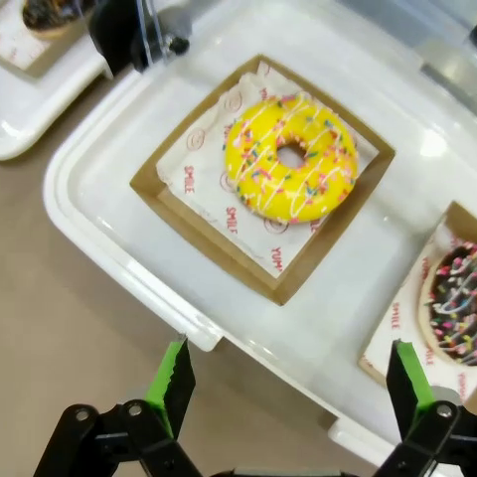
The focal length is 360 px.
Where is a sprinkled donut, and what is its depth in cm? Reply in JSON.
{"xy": [471, 303], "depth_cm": 22.6}
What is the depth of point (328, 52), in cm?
29.2
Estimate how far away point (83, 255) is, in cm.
24.5
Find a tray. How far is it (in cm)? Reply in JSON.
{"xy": [310, 340], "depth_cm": 24.6}
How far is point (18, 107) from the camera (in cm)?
25.1
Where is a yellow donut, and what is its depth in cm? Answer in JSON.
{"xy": [285, 194], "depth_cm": 22.7}
